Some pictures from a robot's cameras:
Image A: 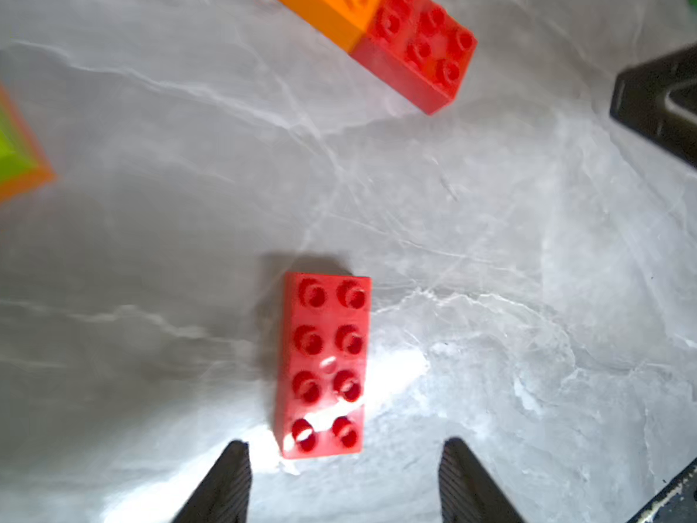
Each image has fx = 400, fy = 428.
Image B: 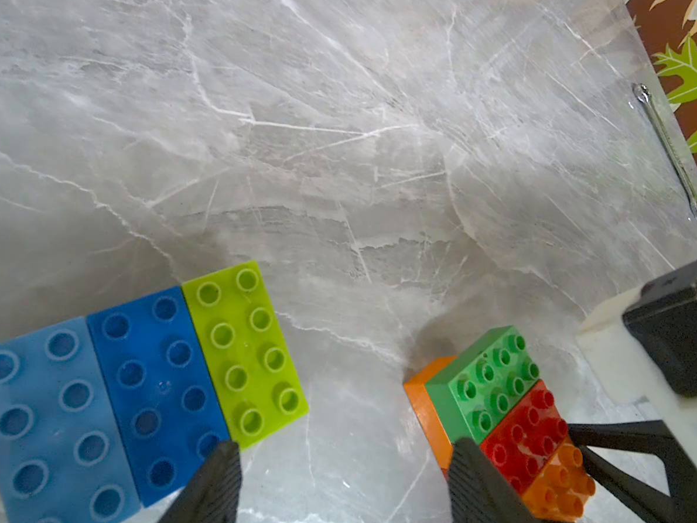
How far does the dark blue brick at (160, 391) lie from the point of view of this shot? 137 millimetres
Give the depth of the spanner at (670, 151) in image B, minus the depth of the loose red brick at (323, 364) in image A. 350 millimetres
